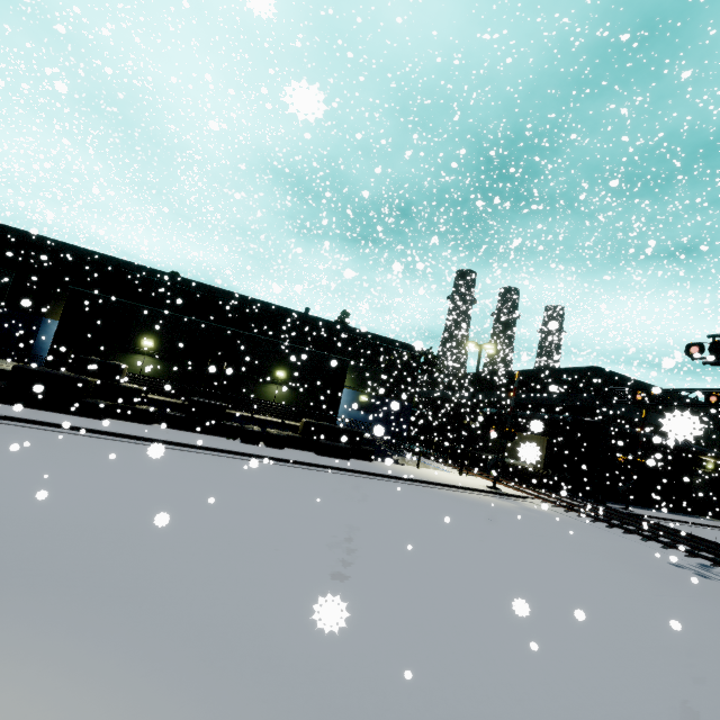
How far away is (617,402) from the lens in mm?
27719

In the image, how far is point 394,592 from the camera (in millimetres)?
6797

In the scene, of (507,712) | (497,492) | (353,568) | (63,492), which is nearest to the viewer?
(507,712)

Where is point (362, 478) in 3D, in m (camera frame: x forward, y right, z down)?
(18.12, 0.14, 5.98)

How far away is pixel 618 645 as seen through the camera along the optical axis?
21.6 feet

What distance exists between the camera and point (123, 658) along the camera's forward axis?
393cm

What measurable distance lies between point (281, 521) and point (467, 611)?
4.87m

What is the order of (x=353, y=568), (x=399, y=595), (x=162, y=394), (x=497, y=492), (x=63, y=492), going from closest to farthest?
(x=399, y=595), (x=353, y=568), (x=63, y=492), (x=162, y=394), (x=497, y=492)

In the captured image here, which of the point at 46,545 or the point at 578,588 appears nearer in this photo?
the point at 46,545

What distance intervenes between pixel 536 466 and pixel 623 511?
19.9 feet

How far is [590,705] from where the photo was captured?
4.77 metres

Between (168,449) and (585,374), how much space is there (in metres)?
32.2

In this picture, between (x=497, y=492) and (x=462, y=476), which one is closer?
(x=497, y=492)

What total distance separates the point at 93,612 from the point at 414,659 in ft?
13.9

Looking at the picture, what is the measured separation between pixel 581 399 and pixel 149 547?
112 ft

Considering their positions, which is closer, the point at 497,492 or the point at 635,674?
the point at 635,674

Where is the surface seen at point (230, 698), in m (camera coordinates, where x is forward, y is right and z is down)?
(3.72, -1.34, 3.50)

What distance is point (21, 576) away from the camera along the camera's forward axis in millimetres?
4965

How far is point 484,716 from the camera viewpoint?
13.8 feet

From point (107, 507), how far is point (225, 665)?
547 centimetres

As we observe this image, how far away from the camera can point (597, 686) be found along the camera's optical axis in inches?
205

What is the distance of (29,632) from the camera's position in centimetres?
402

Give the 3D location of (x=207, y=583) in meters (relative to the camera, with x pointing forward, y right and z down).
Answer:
(5.75, -2.44, 3.57)
